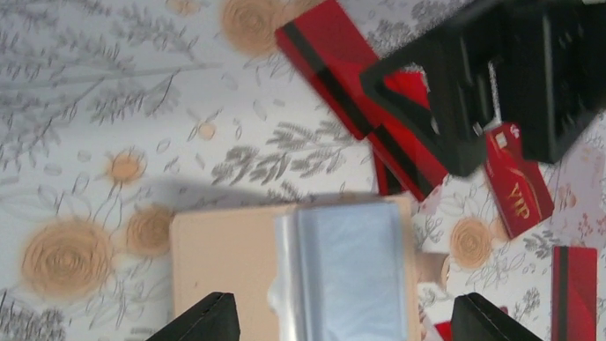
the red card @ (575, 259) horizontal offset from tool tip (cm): right: 20.1
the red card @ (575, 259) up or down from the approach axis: down
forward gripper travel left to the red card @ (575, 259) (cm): 19.8
